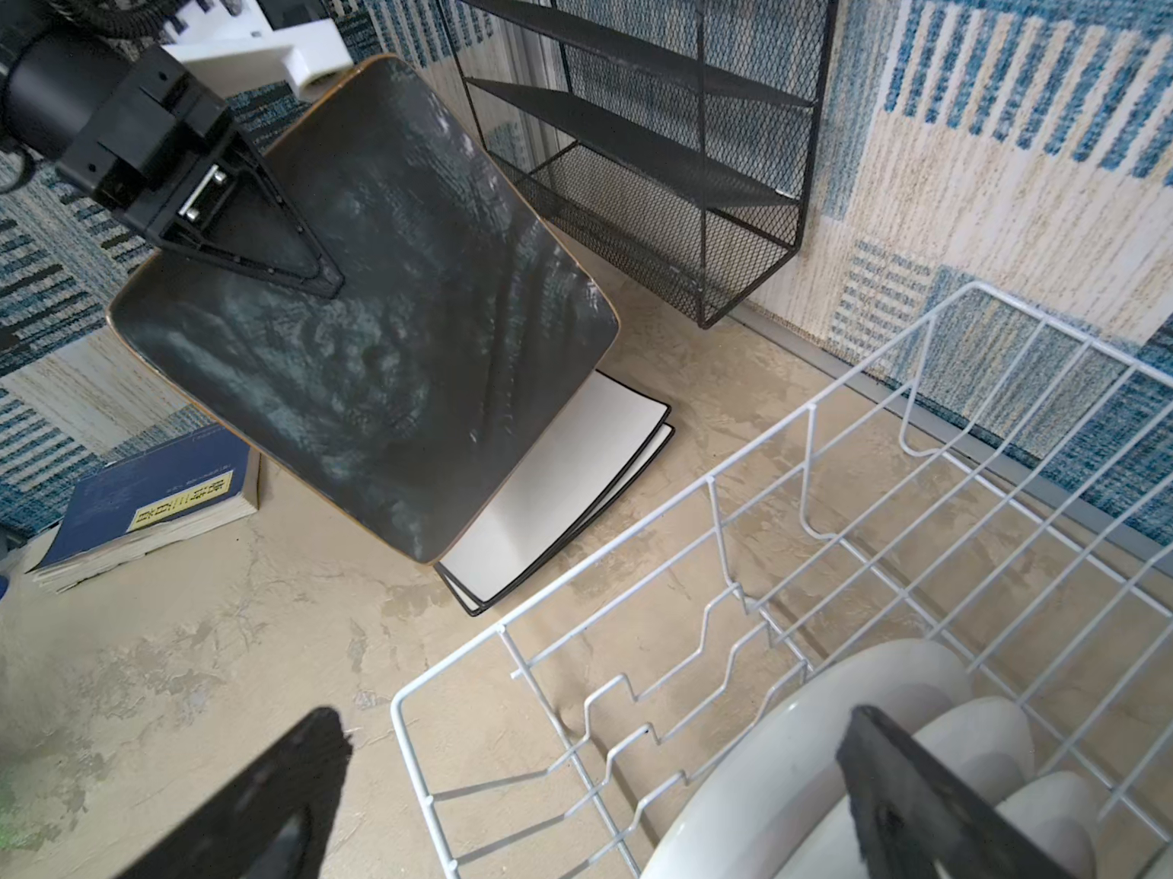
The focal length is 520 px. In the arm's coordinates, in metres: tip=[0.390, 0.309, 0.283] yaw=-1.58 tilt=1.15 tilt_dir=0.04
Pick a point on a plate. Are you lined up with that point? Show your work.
Plate: at (772, 788)
Where the gripper would land, going straight down: (645, 849)
Offset right in the image: about 0.046 m
Offset up in the image: about 0.003 m
Image right, in the arm's axes = (cos(yaw), sin(yaw)) = (cos(-1.58), sin(-1.58)) = (-0.009, -1.000)
Image up, in the arm's axes = (-sin(yaw), cos(yaw)) = (1.000, -0.009)
Move = offset right * image right + offset up * image up = 0.046 * (-0.009, -1.000) + 0.003 * (1.000, -0.009) = (0.003, -0.046) m
Goal = tip + move = (0.390, 0.309) + (0.003, -0.046) = (0.393, 0.263) m
Distance to move = sqrt(0.003^2 + (-0.046)^2) = 0.046 m
Lined up (within 0.02 m)? 0.046 >= 0.02, so no
